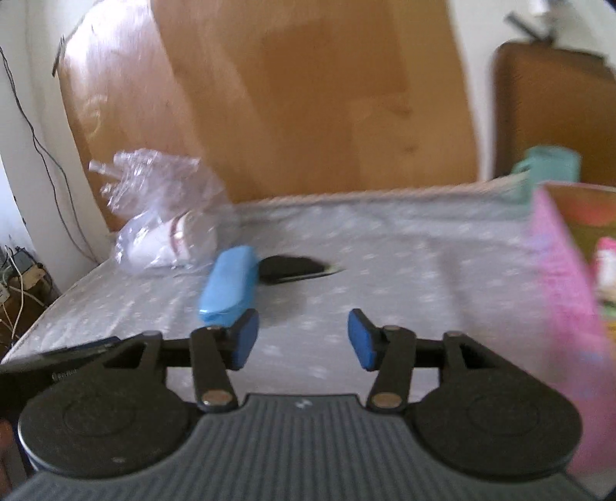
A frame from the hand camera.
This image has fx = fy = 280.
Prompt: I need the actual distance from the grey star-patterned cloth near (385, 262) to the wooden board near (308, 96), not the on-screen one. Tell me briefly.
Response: Approximately 0.230 m.

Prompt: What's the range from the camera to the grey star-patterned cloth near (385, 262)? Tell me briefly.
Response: Depth: 0.313 m.

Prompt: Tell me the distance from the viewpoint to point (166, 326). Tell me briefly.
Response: Depth: 0.295 m.

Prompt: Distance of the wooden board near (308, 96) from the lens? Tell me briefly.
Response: It's roughly 0.335 m from the lens.

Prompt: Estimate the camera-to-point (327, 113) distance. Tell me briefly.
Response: 0.343 m.

